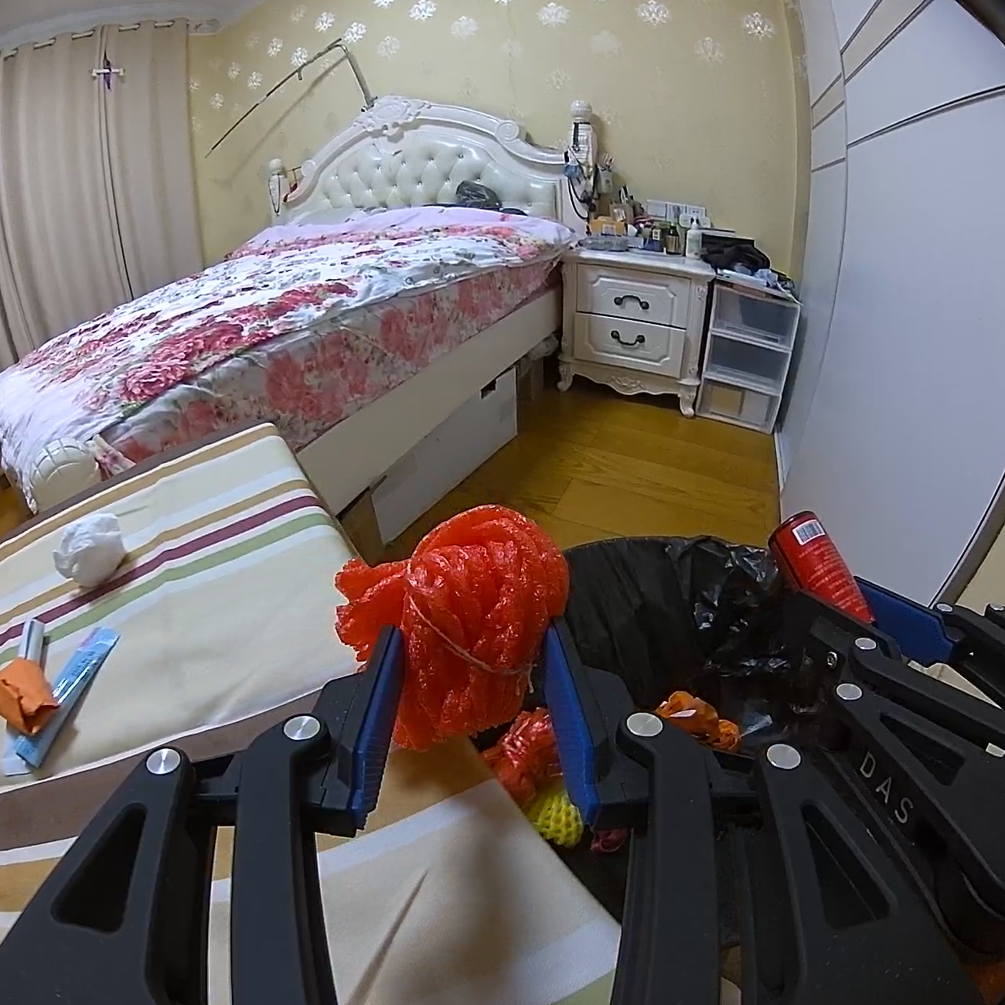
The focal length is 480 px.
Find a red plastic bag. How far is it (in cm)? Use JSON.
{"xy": [475, 598], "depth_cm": 11.0}
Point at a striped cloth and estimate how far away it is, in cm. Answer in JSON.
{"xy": [449, 905], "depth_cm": 10.3}
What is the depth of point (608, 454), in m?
1.43
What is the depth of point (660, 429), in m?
1.53
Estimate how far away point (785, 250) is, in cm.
135.7
